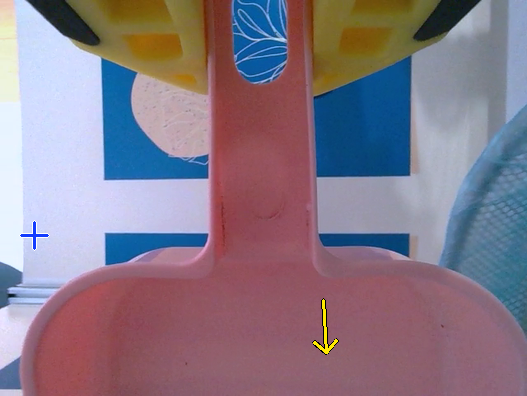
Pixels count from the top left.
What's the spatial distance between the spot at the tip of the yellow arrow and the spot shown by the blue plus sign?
30 in
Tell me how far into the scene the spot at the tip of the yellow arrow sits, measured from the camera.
5 in
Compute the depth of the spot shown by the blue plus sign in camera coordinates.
27 in
